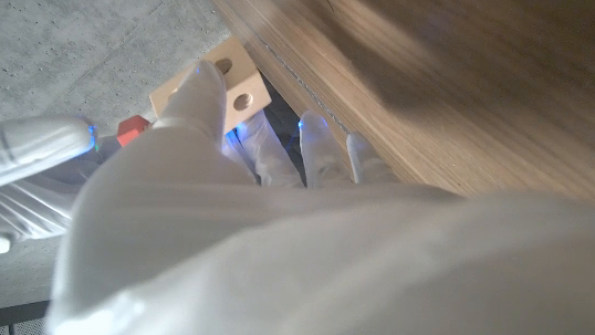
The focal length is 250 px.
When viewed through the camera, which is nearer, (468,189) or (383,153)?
(468,189)

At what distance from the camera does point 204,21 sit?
71.8 centimetres

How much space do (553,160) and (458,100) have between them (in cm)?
4.3

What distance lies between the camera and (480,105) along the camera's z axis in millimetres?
119

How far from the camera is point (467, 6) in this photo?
9.5 cm

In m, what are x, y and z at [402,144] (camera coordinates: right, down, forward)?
(0.090, -0.018, 0.219)

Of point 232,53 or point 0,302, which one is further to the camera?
point 0,302

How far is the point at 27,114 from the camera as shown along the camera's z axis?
607 millimetres

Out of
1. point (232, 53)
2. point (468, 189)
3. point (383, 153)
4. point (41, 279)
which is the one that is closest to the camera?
point (232, 53)

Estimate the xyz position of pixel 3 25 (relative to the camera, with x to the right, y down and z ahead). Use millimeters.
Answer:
(-608, -269, 480)

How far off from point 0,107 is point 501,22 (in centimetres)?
93.3

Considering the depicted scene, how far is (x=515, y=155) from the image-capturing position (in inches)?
4.75

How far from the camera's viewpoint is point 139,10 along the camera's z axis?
60.4 cm

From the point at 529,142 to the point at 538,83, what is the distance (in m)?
0.03

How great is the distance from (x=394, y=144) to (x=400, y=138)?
0.071 ft

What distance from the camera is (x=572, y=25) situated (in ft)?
0.24

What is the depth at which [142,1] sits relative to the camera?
1.953 feet
